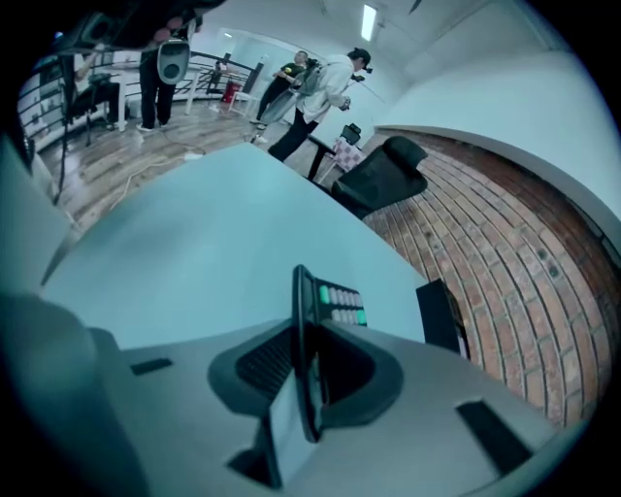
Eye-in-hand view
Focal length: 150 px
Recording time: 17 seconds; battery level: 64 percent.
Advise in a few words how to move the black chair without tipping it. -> Hold it firmly and move slowly.
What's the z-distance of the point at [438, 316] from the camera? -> 27.1 cm.
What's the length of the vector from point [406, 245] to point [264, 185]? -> 80.1 cm.
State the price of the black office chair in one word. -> Unknown
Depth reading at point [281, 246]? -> 18.6 cm.
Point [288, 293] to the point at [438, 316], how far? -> 37.6 cm.
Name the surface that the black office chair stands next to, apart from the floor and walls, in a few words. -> The large pale table.
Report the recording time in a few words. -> 17 seconds
